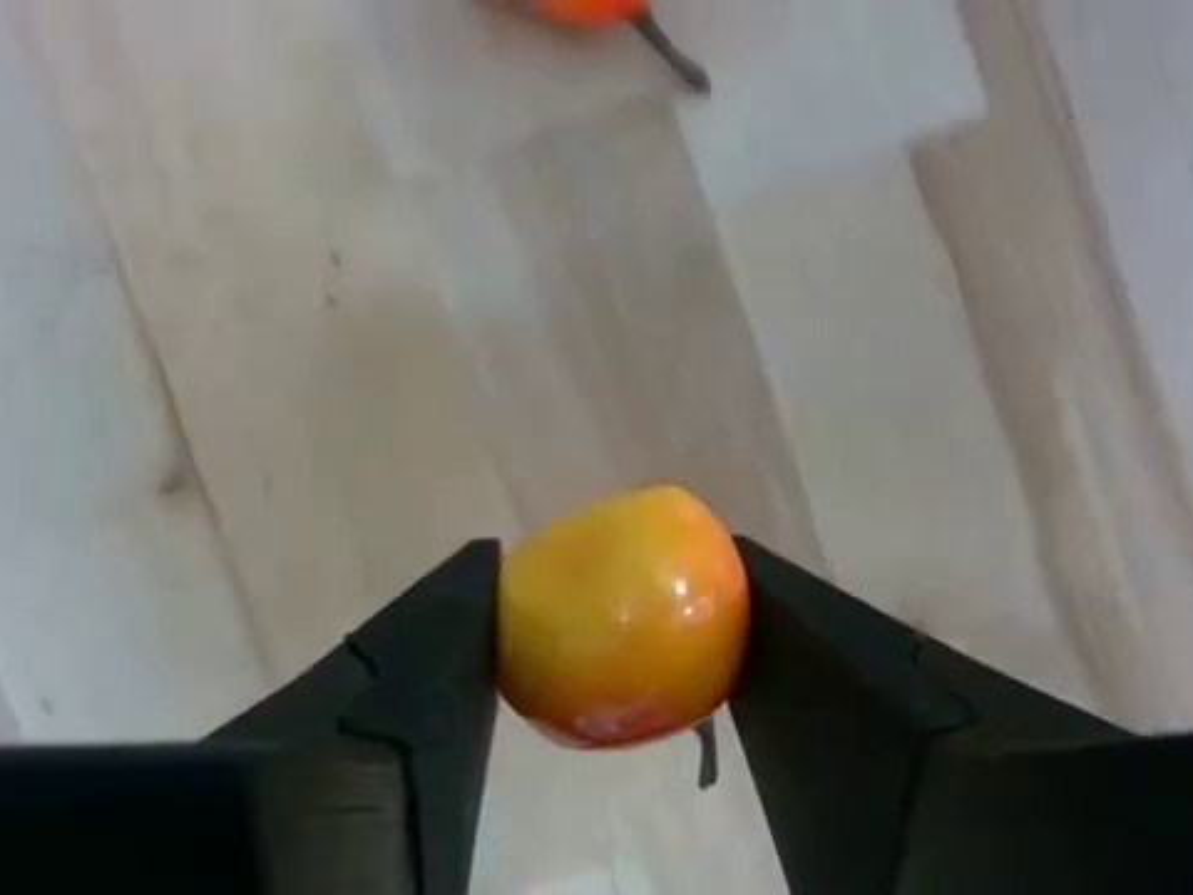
width of the small orange-yellow fruit in scene - 3 cm
estimated depth of the small orange-yellow fruit - 8 cm
